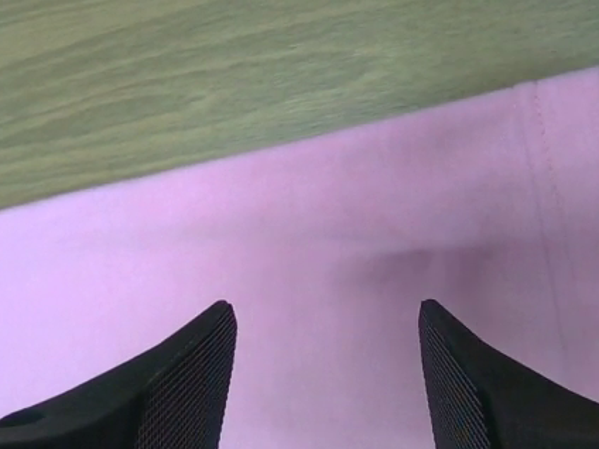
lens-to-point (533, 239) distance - 16.3 cm
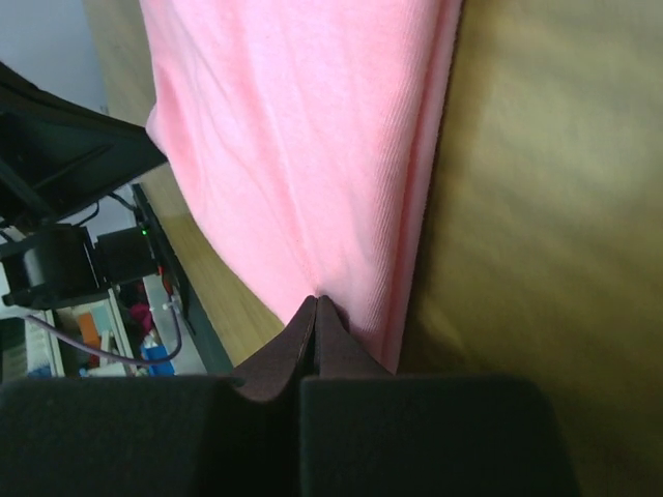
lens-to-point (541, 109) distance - 6.6 cm
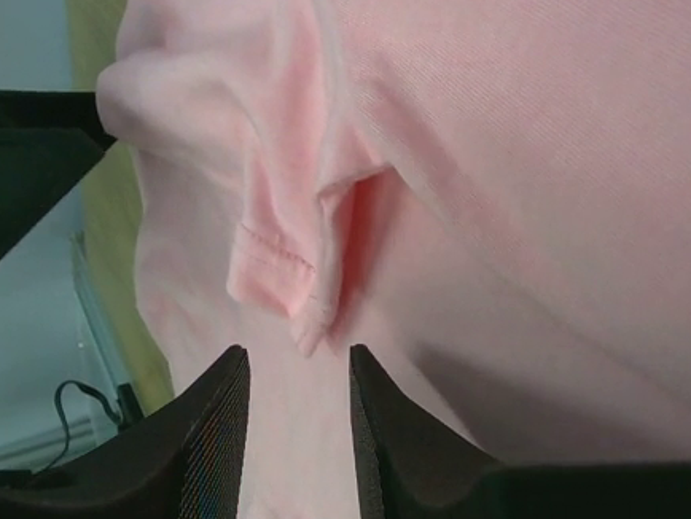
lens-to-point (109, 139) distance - 26.4 cm
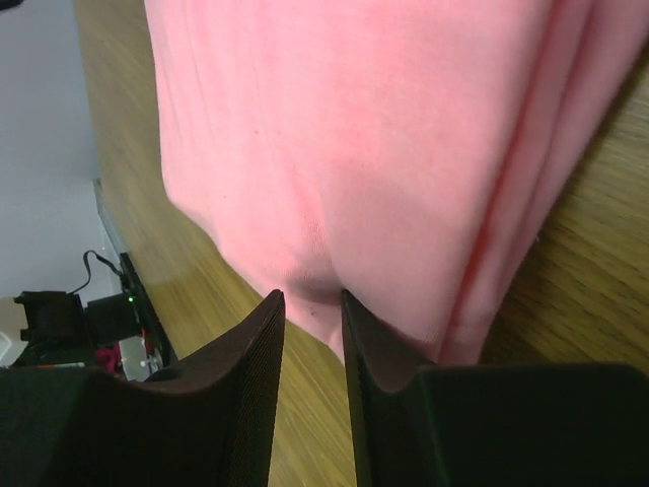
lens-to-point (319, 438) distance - 20.4 cm
